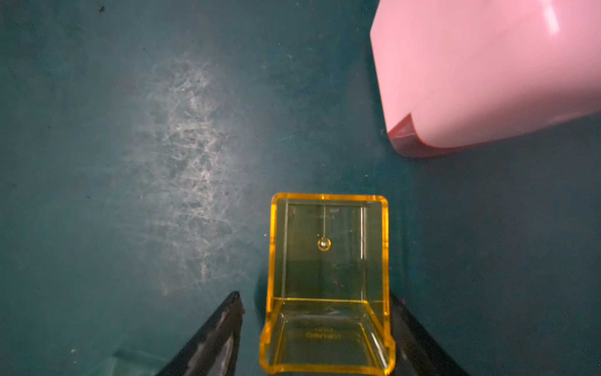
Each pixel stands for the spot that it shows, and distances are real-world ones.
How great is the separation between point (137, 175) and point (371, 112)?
0.426 ft

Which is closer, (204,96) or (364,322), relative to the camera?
(364,322)

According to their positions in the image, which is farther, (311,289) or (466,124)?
(311,289)

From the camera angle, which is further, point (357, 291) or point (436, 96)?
point (357, 291)

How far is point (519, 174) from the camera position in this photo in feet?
0.374

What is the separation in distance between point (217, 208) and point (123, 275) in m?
0.057

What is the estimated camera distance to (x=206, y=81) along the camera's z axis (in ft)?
0.380

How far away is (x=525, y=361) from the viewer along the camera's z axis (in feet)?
0.354

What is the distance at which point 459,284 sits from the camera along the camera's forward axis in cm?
11.0

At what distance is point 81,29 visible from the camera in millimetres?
117

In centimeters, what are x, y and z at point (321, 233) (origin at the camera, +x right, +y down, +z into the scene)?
(0.8, 2.3, 10.8)

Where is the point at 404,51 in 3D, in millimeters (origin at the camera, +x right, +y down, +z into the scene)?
(37, -46, 79)

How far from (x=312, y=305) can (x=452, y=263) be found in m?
0.076

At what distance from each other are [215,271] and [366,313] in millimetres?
77

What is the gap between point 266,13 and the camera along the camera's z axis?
0.119 metres

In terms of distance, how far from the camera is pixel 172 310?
4.25 inches

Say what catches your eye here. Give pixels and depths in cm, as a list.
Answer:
- yellow tray [328,253]: 10.8 cm

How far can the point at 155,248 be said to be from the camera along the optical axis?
0.110 meters
